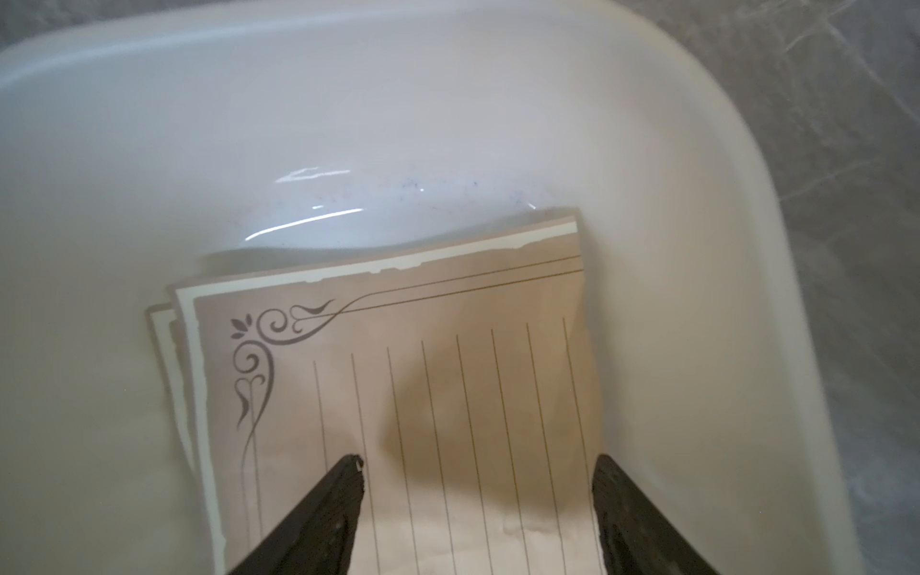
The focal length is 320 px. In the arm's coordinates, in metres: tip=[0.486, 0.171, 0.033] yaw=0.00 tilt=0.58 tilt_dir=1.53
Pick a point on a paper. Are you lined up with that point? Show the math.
Paper: at (419, 360)
Going straight down, the gripper lands at: (469, 444)
Gap right in the image ≈ -0.019 m
Gap up in the image ≈ 0.028 m
Image right, in the arm's axes = (cos(yaw), sin(yaw)) = (cos(0.00), sin(0.00)) = (1.000, 0.000)
Image up, in the arm's axes = (-sin(yaw), cos(yaw)) = (0.000, 1.000)
Move = gap right × image right + gap up × image up = -0.019 × (1.000, 0.000) + 0.028 × (0.000, 1.000) = (-0.019, 0.028) m
New position = tip + move = (0.486, 0.171) + (-0.019, 0.028) = (0.467, 0.199) m
Length of the move = √((-0.019)² + 0.028²) = 0.034 m
Lined up (within 0.02 m)? 0.034 ≥ 0.02, so no
